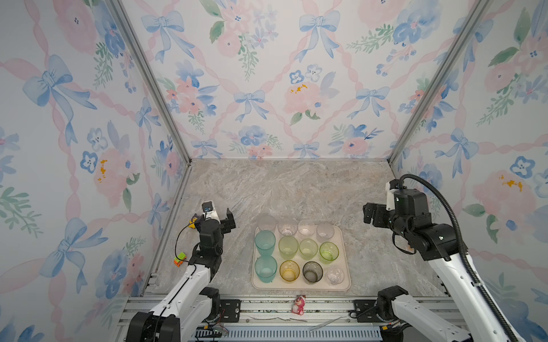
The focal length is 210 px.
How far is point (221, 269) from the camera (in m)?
0.85
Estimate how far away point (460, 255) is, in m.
0.43
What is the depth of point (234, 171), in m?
1.20
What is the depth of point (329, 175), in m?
1.19
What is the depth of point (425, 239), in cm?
46.2
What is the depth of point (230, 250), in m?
0.90
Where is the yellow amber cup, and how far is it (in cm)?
(290, 270), 84.0 cm
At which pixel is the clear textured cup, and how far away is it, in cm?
(268, 223), 94.7 cm
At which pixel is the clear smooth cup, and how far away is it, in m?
(289, 227), 0.909 m
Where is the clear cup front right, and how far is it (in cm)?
(340, 214), 102.1 cm
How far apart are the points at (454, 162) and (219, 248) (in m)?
0.94
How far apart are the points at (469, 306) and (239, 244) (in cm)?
73.8
